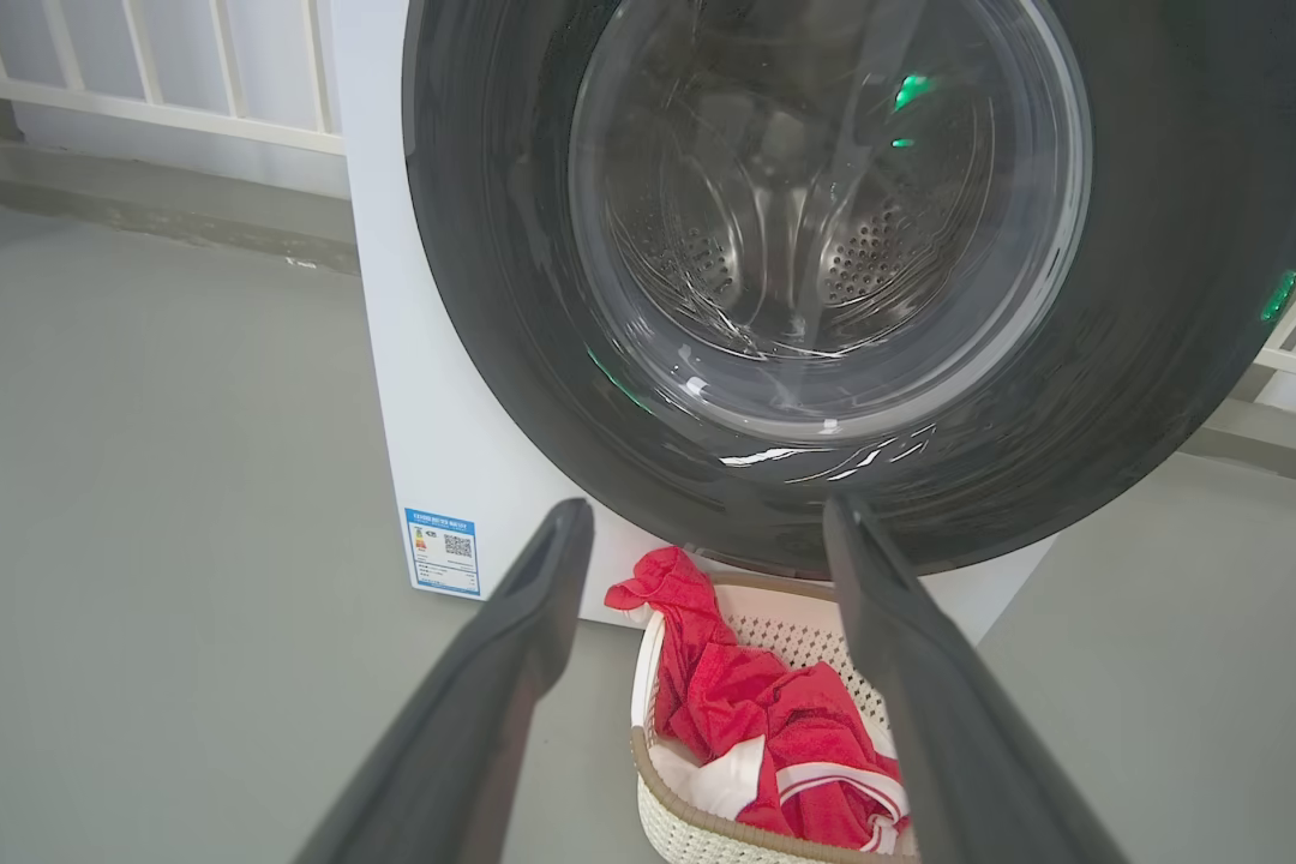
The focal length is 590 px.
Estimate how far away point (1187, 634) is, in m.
0.853
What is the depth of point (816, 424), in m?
0.472
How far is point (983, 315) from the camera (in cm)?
42.0
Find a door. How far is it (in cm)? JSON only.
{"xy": [1200, 300], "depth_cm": 31.9}
